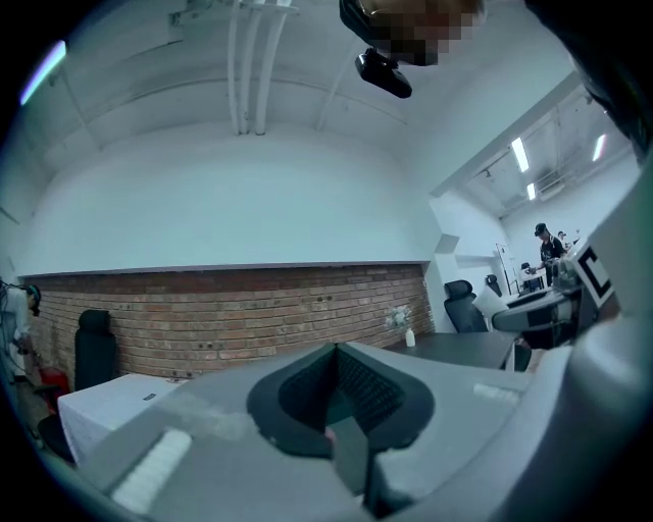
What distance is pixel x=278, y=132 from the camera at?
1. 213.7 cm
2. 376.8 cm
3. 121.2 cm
3
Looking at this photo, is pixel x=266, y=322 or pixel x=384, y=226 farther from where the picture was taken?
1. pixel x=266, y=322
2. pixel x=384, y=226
2
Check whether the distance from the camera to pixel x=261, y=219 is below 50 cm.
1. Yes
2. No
2
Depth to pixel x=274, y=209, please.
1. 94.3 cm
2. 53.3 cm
1
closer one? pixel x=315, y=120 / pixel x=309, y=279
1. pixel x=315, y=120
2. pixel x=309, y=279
2
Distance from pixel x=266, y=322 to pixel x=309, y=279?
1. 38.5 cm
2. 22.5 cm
1
